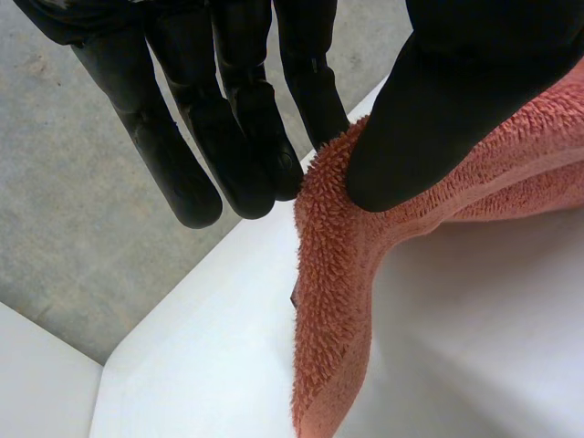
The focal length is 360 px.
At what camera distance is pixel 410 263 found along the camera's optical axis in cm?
30.0

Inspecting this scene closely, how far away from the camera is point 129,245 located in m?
0.652

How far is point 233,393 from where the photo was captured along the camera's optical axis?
33.8cm

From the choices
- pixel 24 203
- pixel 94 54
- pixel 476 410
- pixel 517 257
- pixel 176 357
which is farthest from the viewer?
pixel 24 203

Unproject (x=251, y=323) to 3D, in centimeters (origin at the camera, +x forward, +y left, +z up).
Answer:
(40.5, 4.7, -11.5)

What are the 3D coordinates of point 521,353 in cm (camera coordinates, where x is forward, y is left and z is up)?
(19.5, -12.6, -7.2)

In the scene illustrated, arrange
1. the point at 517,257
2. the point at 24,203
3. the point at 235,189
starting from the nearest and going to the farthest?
the point at 235,189 < the point at 517,257 < the point at 24,203

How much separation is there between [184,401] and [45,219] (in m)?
0.414

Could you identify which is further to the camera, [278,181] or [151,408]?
[151,408]

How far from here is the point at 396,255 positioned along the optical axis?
318mm

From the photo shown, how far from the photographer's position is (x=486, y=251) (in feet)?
0.843

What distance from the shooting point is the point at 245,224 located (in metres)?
0.686

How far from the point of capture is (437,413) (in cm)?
20.2

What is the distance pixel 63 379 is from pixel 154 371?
18.5 centimetres

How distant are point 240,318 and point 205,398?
3.72 inches

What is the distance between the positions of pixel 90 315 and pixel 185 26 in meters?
0.676

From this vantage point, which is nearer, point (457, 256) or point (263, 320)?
point (457, 256)

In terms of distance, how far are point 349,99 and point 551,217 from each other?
0.580m

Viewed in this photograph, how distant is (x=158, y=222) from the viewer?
0.663 metres

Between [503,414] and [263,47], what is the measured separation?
0.682 ft

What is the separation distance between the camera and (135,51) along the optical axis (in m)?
0.104

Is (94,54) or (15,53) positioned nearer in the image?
(94,54)

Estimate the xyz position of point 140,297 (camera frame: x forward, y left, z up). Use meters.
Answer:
(0.675, 0.289, -0.142)
